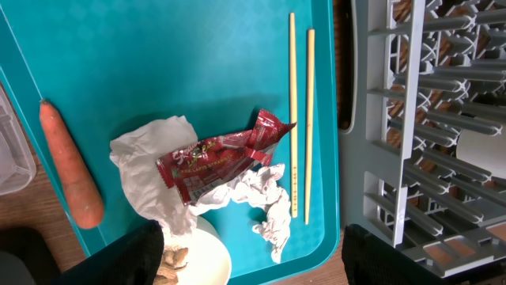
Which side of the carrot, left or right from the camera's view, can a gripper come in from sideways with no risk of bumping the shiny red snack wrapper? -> left
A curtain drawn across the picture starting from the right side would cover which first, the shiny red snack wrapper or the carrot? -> the shiny red snack wrapper
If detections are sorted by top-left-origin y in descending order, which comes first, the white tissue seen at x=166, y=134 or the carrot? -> the carrot
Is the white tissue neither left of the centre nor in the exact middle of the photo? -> no
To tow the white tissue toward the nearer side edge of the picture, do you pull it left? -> yes
